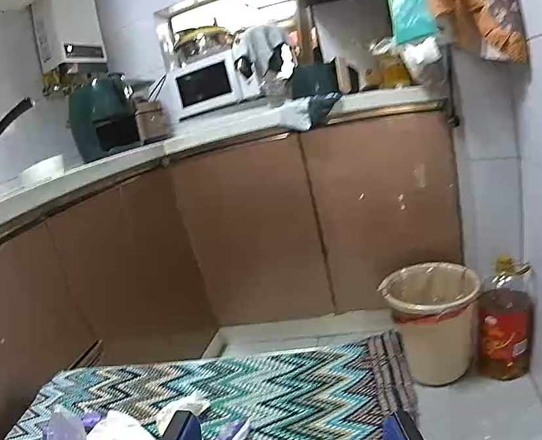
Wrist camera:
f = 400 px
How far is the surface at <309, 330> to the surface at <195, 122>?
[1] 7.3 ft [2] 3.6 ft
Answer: [2] 3.6 ft
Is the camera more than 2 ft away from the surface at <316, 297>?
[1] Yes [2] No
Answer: [1] Yes
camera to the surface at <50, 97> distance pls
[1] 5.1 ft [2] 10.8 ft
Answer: [1] 5.1 ft
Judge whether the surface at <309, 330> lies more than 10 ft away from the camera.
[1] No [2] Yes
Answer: [1] No
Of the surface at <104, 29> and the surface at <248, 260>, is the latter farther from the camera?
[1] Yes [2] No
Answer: [2] No
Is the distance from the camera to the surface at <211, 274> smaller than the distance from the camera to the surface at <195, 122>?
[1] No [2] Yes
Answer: [2] Yes
